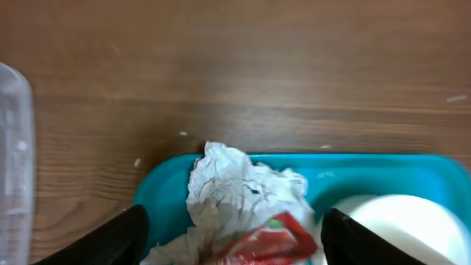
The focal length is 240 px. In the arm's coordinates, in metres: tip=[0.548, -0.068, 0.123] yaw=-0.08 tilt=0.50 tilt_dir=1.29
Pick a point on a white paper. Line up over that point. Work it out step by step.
White paper: pixel (243, 192)
Going straight down, the gripper lands at: (220, 177)
Error right in the picture ≈ 0.019 m
Error up in the picture ≈ -0.013 m
Picture right, in the arm's axes = (cos(yaw), sin(yaw)) = (cos(-0.08), sin(-0.08)) = (0.997, -0.080)
Picture up, in the arm's axes = (-sin(yaw), cos(yaw)) = (0.080, 0.997)
Move = error right × picture right + error up × picture up = 0.019 × (0.997, -0.080) + (-0.013) × (0.080, 0.997) = (0.018, -0.014) m
Goal = tip + move = (0.548, -0.068) + (0.018, -0.014) = (0.566, -0.082) m
Distance to move = √(0.018² + (-0.014)²) = 0.023 m
Already lined up (within 0.02 m)? 0.023 ≥ 0.02, so no
